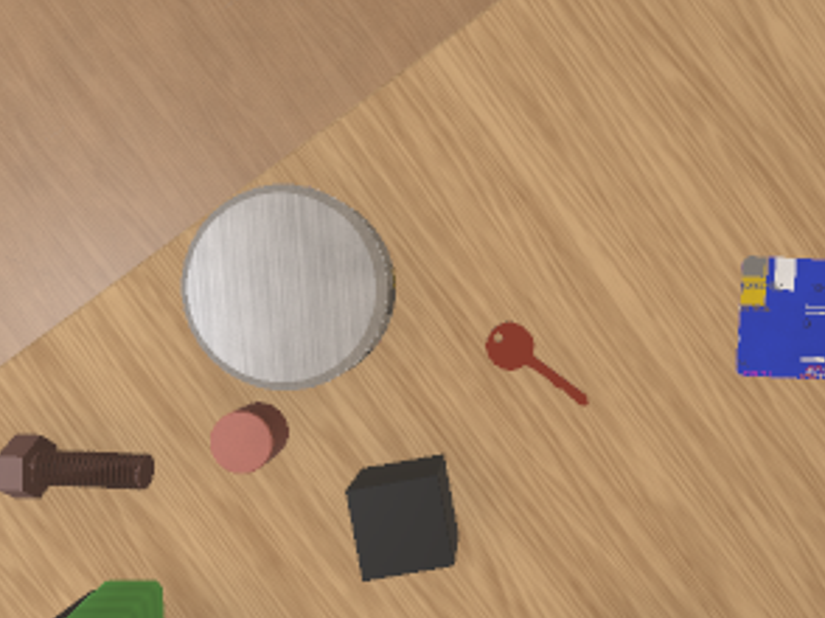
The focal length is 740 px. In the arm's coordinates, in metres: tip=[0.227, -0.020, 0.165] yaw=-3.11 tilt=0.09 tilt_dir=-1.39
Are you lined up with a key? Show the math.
Key: at (520, 355)
Spot straight below the gripper: (502, 388)
Gap right in the picture ~ 0.009 m
Gap up in the picture ~ 0.016 m
Picture right, in the arm's axes = (cos(yaw), sin(yaw)) = (cos(-3.11), sin(-3.11)) = (-1.000, -0.032)
Picture up, in the arm's axes = (-sin(yaw), cos(yaw)) = (0.032, -1.000)
Move = gap right * picture right + gap up * picture up = 0.009 * (-1.000, -0.032) + 0.016 * (0.032, -1.000) = (-0.008, -0.016) m
Goal = tip + move = (0.227, -0.020) + (-0.008, -0.016) = (0.219, -0.036) m
Length of the move = sqrt((-0.008)**2 + (-0.016)**2) = 0.018 m
Lined up (within 0.02 m)? 0.018 < 0.02, so yes
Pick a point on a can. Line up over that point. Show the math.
Can: at (287, 287)
Spot straight below the gripper: (502, 388)
Gap right in the picture ~ -0.087 m
Gap up in the picture ~ 0.048 m
Picture right, in the arm's axes = (cos(yaw), sin(yaw)) = (cos(-3.11), sin(-3.11)) = (-1.000, -0.032)
Picture up, in the arm's axes = (-sin(yaw), cos(yaw)) = (0.032, -1.000)
Move = gap right * picture right + gap up * picture up = -0.087 * (-1.000, -0.032) + 0.048 * (0.032, -1.000) = (0.089, -0.045) m
Goal = tip + move = (0.227, -0.020) + (0.089, -0.045) = (0.316, -0.065) m
Length of the move = sqrt(0.089**2 + (-0.045)**2) = 0.100 m
Already lined up (within 0.02 m)? 0.100 >= 0.02, so no
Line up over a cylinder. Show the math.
Cylinder: at (248, 436)
Spot straight below the gripper: (502, 388)
Gap right in the picture ~ -0.109 m
Gap up in the picture ~ -0.015 m
Picture right, in the arm's axes = (cos(yaw), sin(yaw)) = (cos(-3.11), sin(-3.11)) = (-1.000, -0.032)
Picture up, in the arm's axes = (-sin(yaw), cos(yaw)) = (0.032, -1.000)
Move = gap right * picture right + gap up * picture up = -0.109 * (-1.000, -0.032) + (-0.015) * (0.032, -1.000) = (0.109, 0.018) m
Goal = tip + move = (0.227, -0.020) + (0.109, 0.018) = (0.336, -0.002) m
Length of the move = sqrt(0.109**2 + 0.018**2) = 0.110 m
Already lined up (within 0.02 m)? 0.110 >= 0.02, so no
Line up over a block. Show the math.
Block: at (402, 518)
Spot straight below the gripper: (502, 388)
Gap right in the picture ~ -0.042 m
Gap up in the picture ~ -0.047 m
Picture right, in the arm's axes = (cos(yaw), sin(yaw)) = (cos(-3.11), sin(-3.11)) = (-1.000, -0.032)
Picture up, in the arm's axes = (-sin(yaw), cos(yaw)) = (0.032, -1.000)
Move = gap right * picture right + gap up * picture up = -0.042 * (-1.000, -0.032) + (-0.047) * (0.032, -1.000) = (0.040, 0.048) m
Goal = tip + move = (0.227, -0.020) + (0.040, 0.048) = (0.267, 0.028) m
Length of the move = sqrt(0.040**2 + 0.048**2) = 0.062 m
Already lined up (within 0.02 m)? 0.062 >= 0.02, so no
